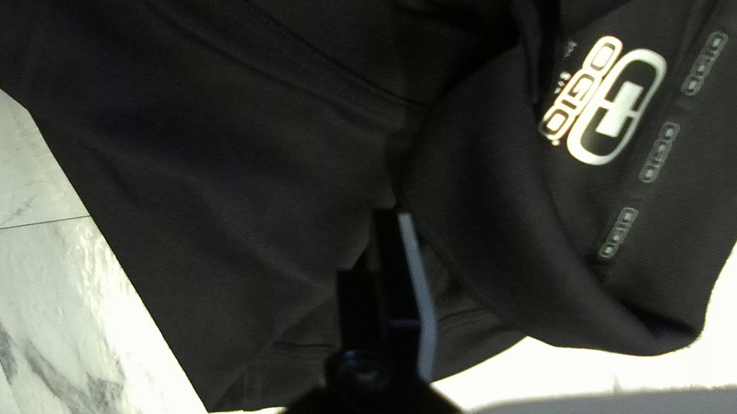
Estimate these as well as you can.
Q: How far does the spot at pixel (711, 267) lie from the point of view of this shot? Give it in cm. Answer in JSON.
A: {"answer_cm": 28.2}
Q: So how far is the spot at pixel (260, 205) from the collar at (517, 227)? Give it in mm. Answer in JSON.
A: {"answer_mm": 98}
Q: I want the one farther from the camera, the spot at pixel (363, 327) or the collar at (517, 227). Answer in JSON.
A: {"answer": "collar at (517, 227)"}
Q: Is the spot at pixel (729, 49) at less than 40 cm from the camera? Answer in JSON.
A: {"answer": true}
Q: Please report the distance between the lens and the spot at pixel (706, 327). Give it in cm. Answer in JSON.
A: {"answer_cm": 29.2}
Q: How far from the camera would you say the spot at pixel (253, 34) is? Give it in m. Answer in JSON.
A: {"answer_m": 0.262}
